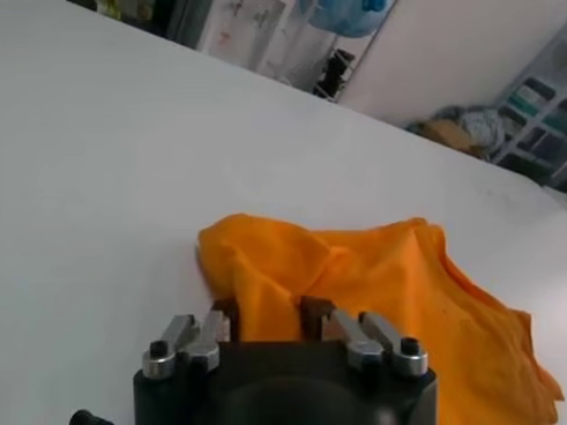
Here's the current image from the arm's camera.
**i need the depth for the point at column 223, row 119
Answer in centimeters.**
42.3 cm

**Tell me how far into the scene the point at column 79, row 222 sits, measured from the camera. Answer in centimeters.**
22.6 cm

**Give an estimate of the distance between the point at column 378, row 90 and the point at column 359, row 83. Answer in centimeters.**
14.6 cm

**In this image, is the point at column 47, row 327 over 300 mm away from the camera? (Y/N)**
N

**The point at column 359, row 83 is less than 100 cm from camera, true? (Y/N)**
N

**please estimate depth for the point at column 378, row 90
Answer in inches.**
91.2 in

